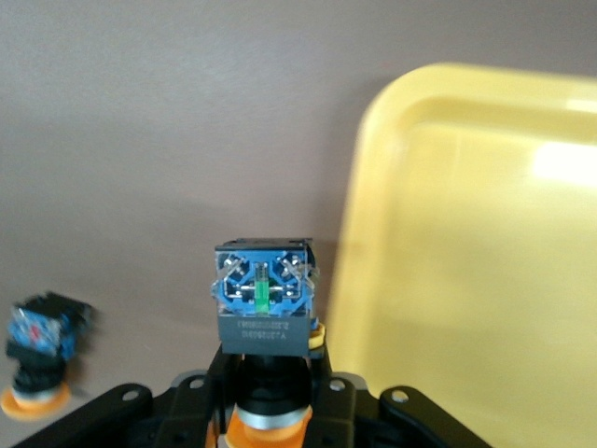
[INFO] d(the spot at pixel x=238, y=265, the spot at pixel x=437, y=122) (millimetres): 142
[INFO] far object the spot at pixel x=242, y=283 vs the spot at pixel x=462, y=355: spot at pixel x=462, y=355
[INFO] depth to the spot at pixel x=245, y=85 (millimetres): 210
